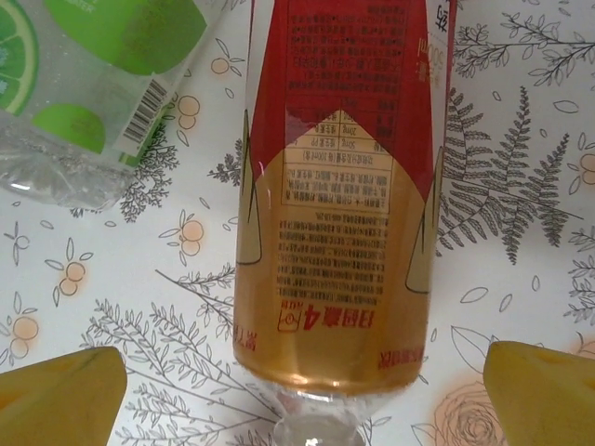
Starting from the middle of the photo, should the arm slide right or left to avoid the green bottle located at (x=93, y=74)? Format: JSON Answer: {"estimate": "right"}
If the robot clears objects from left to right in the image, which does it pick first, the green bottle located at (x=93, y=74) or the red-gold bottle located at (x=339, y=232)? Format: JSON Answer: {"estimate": "the green bottle"}
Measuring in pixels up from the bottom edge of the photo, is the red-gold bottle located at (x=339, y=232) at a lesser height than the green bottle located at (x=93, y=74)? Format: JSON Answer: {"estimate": "yes"}
